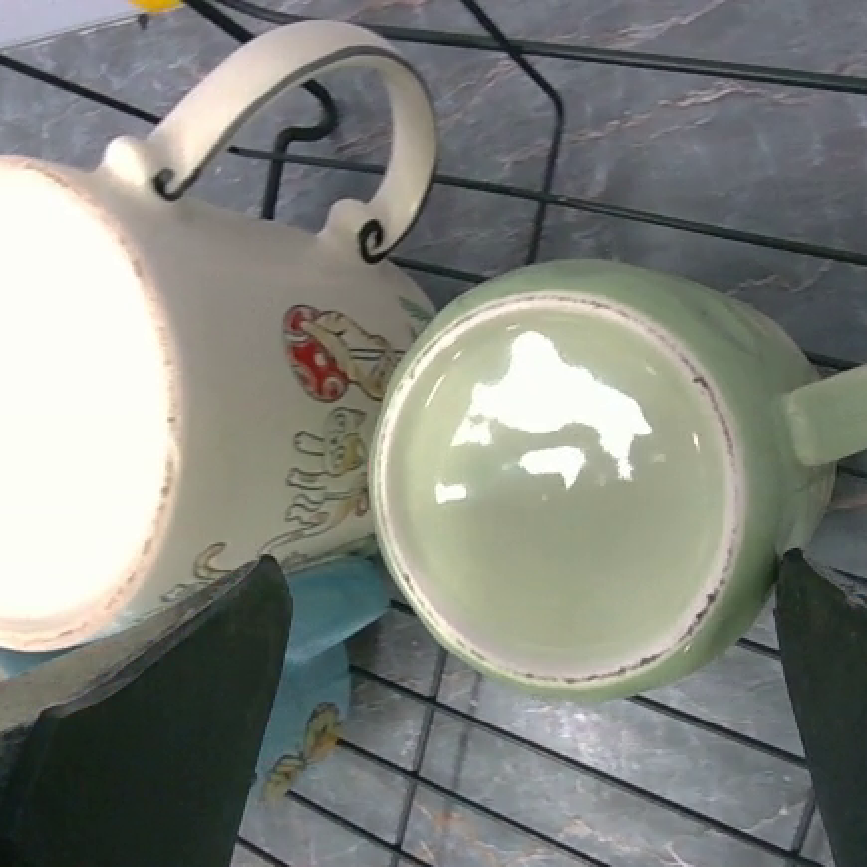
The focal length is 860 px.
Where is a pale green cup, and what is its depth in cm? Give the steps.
Pixel: (608, 439)
Edge pixels: (651, 687), (716, 293)
Apparent size = sqrt((716 - 651)**2 + (687 - 293)**2) = 399 px
True size ~ 6.6 cm
Depth = focal length * true size / apparent size = 860 * 6.6 / 399 = 14.2 cm
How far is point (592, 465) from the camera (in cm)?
13.4
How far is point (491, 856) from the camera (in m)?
0.289
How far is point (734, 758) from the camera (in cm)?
25.6
